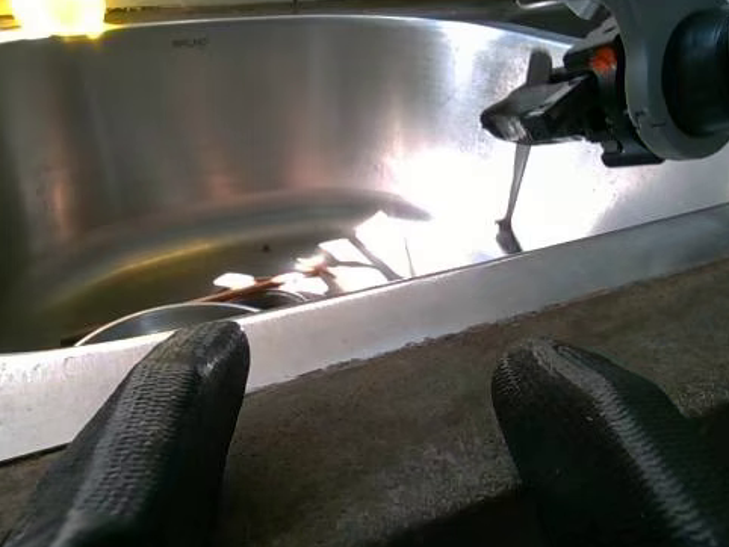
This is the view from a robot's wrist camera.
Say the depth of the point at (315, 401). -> roughly 11 centimeters
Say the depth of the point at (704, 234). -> roughly 18 centimeters
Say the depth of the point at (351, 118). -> roughly 60 centimeters
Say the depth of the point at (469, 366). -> roughly 13 centimeters
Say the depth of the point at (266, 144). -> roughly 60 centimeters
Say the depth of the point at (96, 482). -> roughly 6 centimeters
